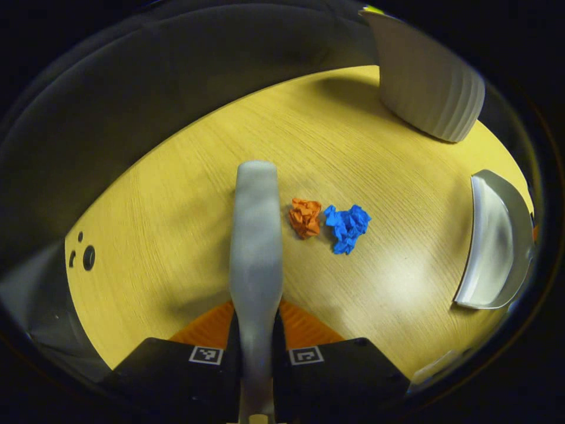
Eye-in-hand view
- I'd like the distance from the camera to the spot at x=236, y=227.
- ~4.8 inches
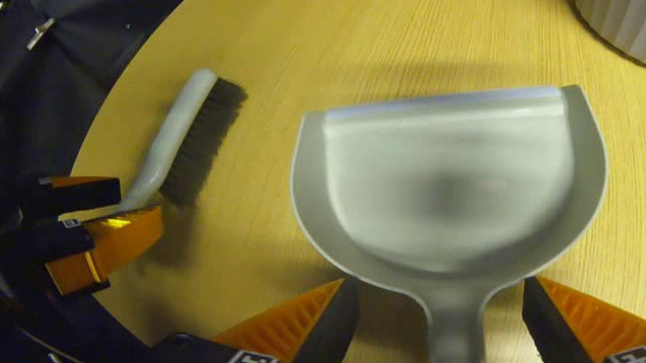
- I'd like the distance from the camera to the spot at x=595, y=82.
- ~6.3 inches
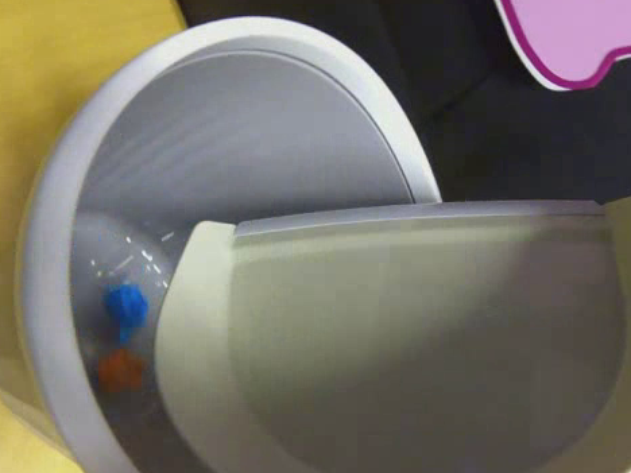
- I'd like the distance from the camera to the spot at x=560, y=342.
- ~5.3 inches
